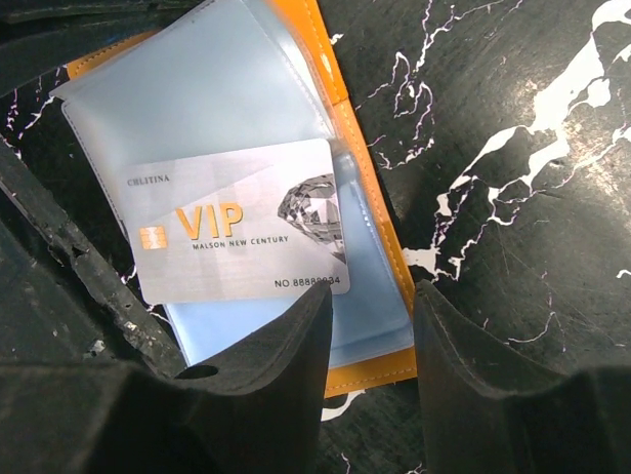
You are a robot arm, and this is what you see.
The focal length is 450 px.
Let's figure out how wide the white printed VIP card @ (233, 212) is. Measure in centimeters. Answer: Somewhere near 5.4 centimeters.
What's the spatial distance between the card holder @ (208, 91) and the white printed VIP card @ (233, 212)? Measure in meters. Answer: Close to 0.042 meters.
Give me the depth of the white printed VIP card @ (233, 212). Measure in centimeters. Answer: Somewhere near 16.0 centimeters.
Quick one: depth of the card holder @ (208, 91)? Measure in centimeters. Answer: About 15.0 centimeters.
